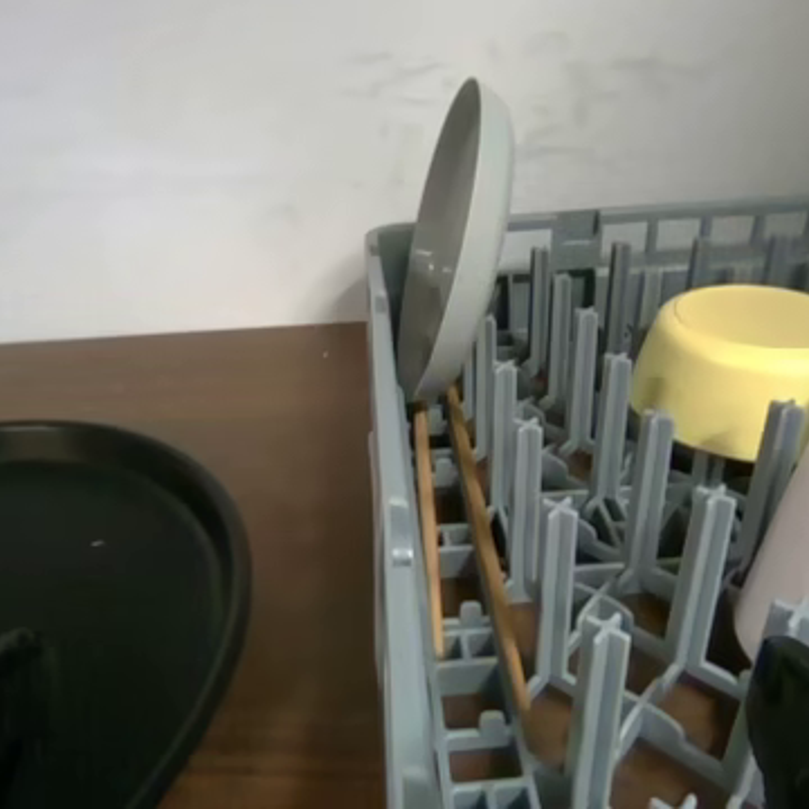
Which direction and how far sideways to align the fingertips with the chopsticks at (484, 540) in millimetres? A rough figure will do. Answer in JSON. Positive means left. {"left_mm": -38}
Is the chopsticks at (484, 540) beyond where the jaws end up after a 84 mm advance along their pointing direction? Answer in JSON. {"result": true}
